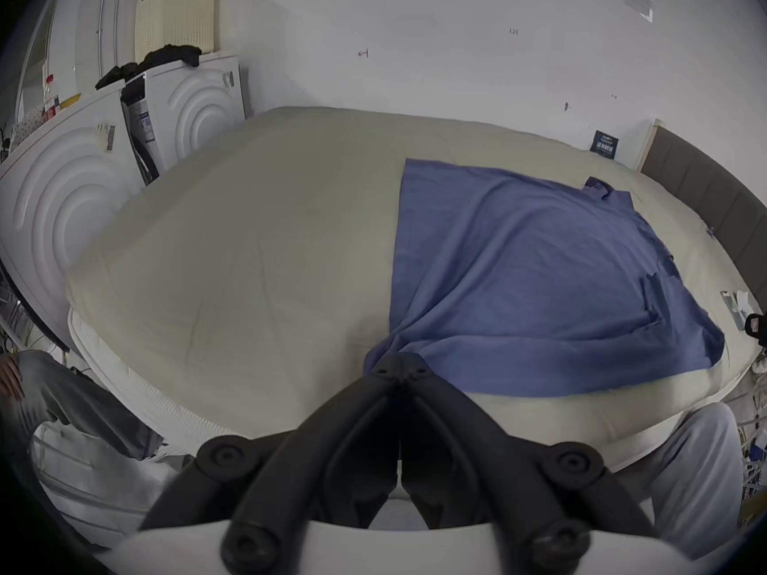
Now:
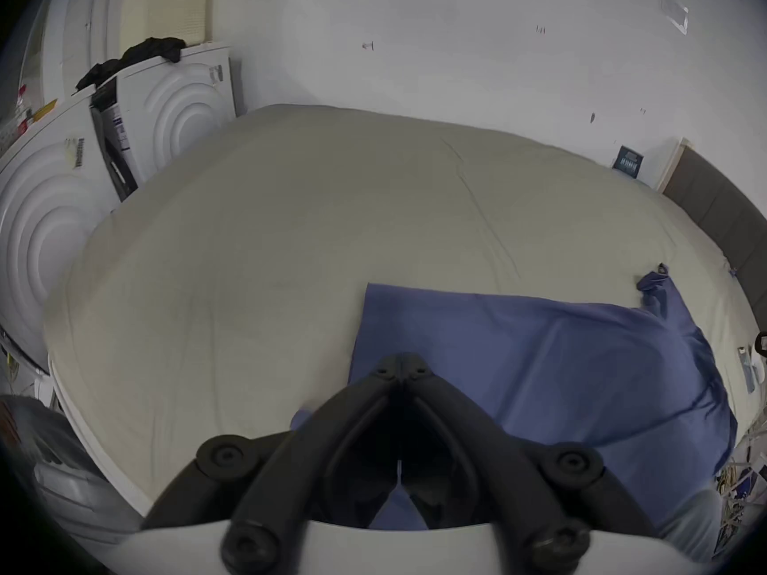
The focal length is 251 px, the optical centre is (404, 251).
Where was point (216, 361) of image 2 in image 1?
[263, 259]
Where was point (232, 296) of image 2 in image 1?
[275, 221]
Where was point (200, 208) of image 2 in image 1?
[234, 176]
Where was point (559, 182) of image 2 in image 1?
[530, 156]
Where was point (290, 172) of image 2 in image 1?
[309, 151]
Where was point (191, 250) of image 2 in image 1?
[233, 201]
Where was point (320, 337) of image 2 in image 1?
[346, 236]
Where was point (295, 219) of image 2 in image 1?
[319, 176]
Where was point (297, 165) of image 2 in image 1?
[314, 146]
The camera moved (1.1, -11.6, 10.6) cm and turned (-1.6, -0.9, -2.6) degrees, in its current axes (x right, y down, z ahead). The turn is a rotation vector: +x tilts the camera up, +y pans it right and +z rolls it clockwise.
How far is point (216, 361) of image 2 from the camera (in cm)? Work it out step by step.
Match in image 1: (263, 259)
Lens distortion: too large to triangulate
Estimated depth ~ 19.1 cm
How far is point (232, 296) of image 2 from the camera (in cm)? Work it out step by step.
Match in image 1: (275, 221)
Lens distortion: too large to triangulate
Estimated depth ~ 24.6 cm
